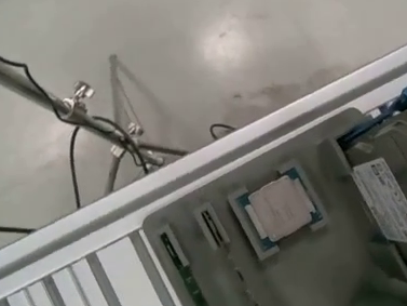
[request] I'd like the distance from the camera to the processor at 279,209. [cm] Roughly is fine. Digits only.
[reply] 33
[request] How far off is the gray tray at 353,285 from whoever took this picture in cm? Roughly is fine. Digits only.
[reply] 34
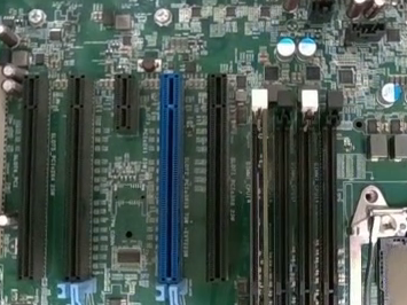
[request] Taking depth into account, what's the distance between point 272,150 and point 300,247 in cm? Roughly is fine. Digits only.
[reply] 4
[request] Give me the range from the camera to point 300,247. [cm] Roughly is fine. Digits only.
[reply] 19
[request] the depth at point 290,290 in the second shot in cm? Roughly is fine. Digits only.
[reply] 19
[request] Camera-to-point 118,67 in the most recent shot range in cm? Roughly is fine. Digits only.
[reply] 21
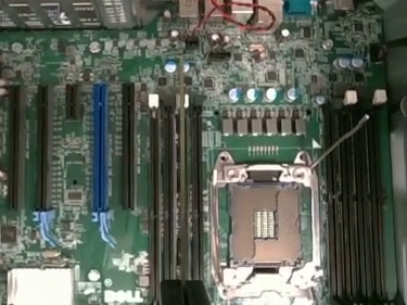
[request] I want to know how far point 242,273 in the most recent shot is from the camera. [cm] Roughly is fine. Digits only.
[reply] 31
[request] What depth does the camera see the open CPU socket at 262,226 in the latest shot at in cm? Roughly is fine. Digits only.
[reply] 31
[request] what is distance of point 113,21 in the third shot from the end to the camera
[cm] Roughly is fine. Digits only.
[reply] 132
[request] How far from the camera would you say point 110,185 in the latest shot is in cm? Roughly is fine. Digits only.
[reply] 30
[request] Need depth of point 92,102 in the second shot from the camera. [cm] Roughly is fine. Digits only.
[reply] 21
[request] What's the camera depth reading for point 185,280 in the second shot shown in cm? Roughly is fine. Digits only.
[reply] 20
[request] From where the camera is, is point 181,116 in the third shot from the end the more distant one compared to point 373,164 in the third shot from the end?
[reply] Yes.
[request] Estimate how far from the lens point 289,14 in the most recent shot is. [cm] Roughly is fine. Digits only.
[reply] 32
